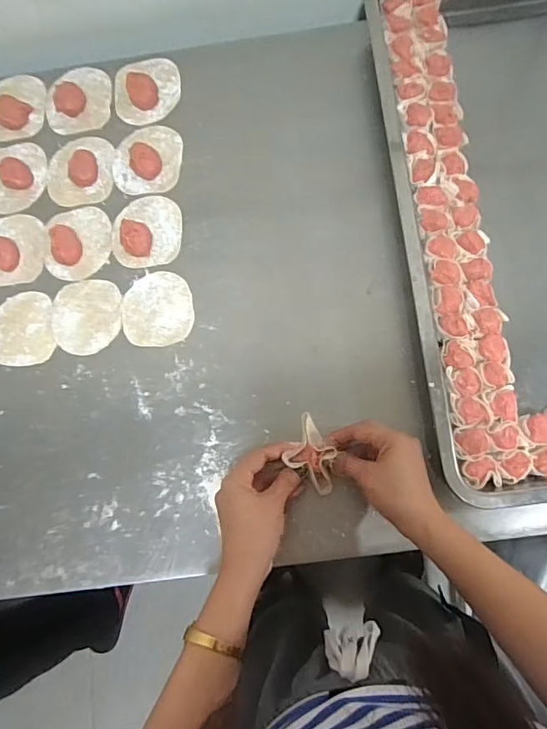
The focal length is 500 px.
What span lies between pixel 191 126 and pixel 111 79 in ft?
0.40

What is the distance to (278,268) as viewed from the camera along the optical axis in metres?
0.56

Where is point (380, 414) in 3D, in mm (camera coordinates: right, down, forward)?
(109, 52, 503)

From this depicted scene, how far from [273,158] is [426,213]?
0.18m

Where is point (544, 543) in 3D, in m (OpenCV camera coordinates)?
(0.435, 0.287, 0.767)

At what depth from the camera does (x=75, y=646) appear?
1064mm

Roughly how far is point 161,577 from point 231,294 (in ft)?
0.99

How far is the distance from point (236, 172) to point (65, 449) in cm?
35.7

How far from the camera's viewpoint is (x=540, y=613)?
334mm

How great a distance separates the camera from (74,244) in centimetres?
58.3

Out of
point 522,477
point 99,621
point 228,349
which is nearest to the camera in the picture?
point 522,477

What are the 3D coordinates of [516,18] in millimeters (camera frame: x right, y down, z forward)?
(339, -479, 720)

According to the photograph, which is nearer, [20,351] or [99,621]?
[20,351]

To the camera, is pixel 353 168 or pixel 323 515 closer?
pixel 323 515

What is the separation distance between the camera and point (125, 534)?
507 millimetres

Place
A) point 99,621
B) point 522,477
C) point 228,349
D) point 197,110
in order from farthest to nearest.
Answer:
point 99,621, point 197,110, point 228,349, point 522,477

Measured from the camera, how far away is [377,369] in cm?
52.2

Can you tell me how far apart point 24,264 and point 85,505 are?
282 mm

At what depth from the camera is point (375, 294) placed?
1.793 feet

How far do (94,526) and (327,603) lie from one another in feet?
2.67

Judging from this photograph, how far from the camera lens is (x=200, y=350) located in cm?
54.6

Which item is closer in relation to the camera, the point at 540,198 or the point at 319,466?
the point at 319,466

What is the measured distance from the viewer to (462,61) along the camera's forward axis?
2.538 ft
